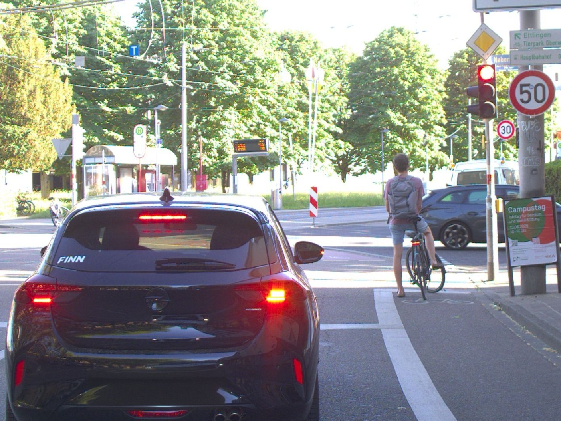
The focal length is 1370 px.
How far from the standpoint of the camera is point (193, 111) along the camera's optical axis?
77.2 m

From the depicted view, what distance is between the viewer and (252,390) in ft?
22.8

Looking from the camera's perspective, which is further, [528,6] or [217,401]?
[528,6]

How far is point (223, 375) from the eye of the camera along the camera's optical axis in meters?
6.88

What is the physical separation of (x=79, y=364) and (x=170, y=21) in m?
68.3

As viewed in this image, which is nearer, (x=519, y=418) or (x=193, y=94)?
(x=519, y=418)

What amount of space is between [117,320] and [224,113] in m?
69.2

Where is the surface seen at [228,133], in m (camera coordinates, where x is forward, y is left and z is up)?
(76.67, 2.92, 4.30)

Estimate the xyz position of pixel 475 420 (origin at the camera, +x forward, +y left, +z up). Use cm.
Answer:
(891, -126, -135)

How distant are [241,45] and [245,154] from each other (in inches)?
240

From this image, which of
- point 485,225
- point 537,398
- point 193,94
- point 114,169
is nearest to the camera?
point 537,398

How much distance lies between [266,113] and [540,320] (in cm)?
6374

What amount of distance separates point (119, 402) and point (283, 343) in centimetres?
89

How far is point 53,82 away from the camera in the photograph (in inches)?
2513

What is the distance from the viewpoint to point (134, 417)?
22.7ft

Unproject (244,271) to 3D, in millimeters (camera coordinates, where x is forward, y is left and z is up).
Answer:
(7108, 188, -313)

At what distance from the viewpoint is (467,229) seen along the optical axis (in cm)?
2962

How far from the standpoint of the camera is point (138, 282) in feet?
23.4

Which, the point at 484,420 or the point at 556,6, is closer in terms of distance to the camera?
the point at 484,420

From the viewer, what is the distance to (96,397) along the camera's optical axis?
6.93 m

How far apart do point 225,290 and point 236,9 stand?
68787 millimetres

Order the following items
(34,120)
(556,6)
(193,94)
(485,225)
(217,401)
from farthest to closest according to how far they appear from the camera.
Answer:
(193,94) → (34,120) → (485,225) → (556,6) → (217,401)

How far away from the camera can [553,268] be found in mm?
23476
